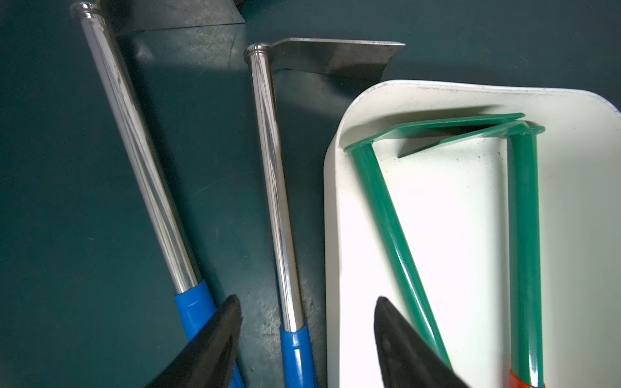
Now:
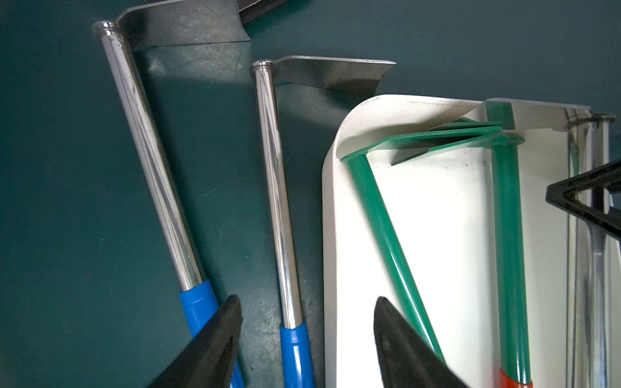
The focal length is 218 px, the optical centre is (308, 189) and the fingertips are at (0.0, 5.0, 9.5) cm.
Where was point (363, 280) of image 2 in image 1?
[367, 280]
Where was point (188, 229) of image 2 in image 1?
[182, 228]
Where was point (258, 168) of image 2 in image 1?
[255, 162]
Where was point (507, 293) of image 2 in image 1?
[521, 291]
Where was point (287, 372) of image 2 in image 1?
[288, 376]
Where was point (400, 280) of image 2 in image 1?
[405, 279]
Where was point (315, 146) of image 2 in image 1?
[316, 138]
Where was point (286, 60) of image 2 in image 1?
[284, 43]
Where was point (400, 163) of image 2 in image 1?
[408, 155]
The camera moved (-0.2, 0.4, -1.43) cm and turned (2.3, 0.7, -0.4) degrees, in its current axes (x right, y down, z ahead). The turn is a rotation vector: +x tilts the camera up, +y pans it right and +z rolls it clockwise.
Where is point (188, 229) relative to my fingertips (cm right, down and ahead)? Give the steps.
In image 1: (182, 228)
Lens distortion: small
With the camera's turn undone = (182, 228) rotated by (-2.3, -0.7, 0.4) degrees = (177, 237)
Parallax in x = 177 - 188 = -11 px
Pixels from centre = 177 - 308 = -131 px
Depth = (focal length * move right - pixels from centre * move ahead) / parallax = (218 * (-0.2) - (-131) * (-1.43)) / (-11) = (-43.6 - 187.33) / (-11) = -230.93 / (-11) = 21.0 cm
Right of the camera ≈ -11.5 cm
Down from the camera ≈ 3.7 cm
From the fingertips = (right, down, depth) - fingertips = (-11.5, 3.7, 21.0) - (0.0, 5.0, 9.5) = (-11.5, -1.3, 11.5) cm
Would closing now pinch that exact spot? no
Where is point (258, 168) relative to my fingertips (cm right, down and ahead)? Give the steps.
In image 1: (255, 162)
Lens distortion: small
With the camera's turn undone = (255, 162) rotated by (-2.3, -0.7, 0.4) degrees = (253, 170)
Parallax in x = 253 - 258 = -5 px, too small to triangulate
Estimated depth ≈ 22.9 cm
Right of the camera ≈ -5.2 cm
Down from the camera ≈ -2.0 cm
From the fingertips = (right, down, depth) - fingertips = (-5.2, -2.0, 22.9) - (0.0, 5.0, 9.5) = (-5.2, -7.0, 13.4) cm
Would closing now pinch that exact spot? no
